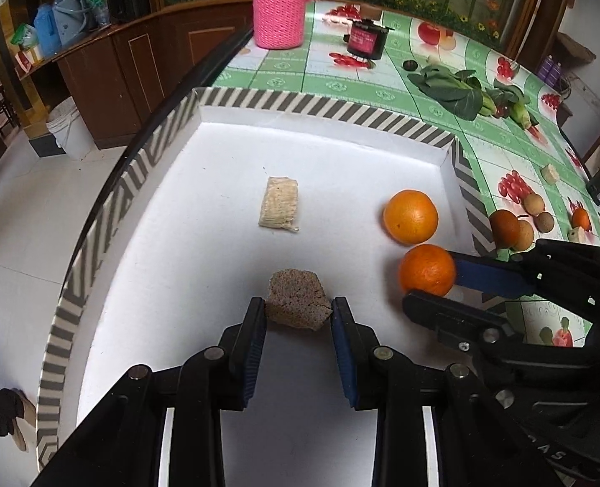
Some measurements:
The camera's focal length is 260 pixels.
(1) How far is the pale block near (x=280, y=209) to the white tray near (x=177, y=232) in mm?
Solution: roughly 68 millimeters
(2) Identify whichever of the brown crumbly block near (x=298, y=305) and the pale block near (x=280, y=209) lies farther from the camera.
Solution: I think the pale block.
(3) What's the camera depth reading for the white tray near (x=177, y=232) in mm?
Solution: Close to 150 millimeters.
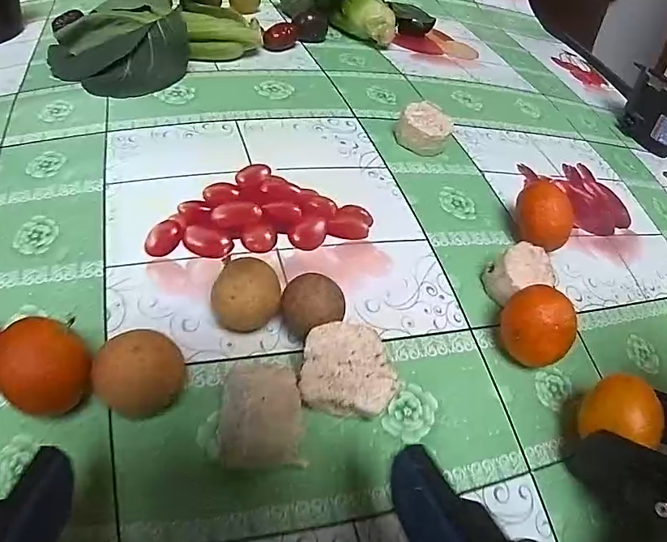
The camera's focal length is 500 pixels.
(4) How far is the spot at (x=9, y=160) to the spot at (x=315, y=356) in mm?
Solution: roughly 183 millimeters
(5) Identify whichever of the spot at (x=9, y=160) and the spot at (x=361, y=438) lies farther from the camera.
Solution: I think the spot at (x=9, y=160).
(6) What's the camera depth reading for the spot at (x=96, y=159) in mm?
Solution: Close to 216 millimeters.
